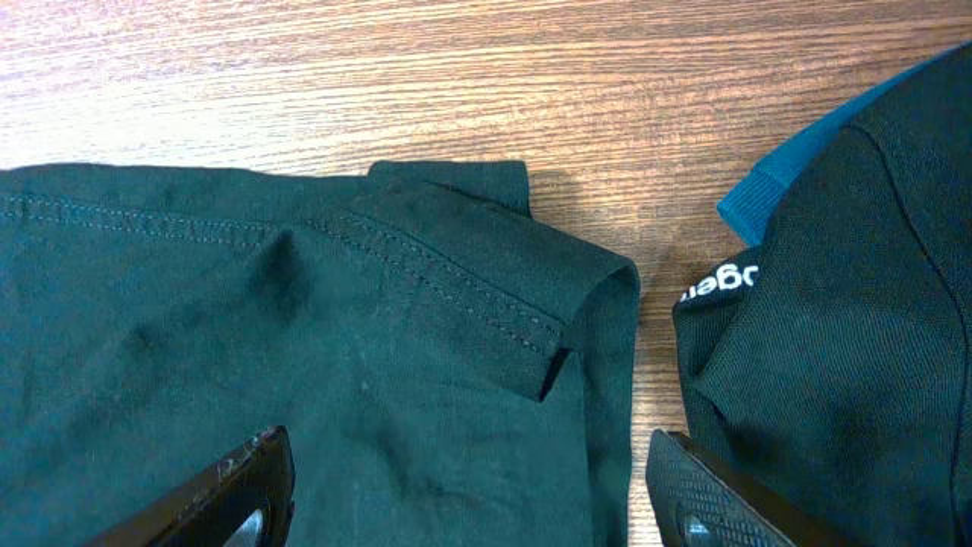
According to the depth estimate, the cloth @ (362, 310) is 0.174 m from the camera.
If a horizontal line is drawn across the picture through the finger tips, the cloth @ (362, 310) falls above it.
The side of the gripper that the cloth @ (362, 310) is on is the left.
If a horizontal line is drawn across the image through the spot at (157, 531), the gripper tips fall above it.
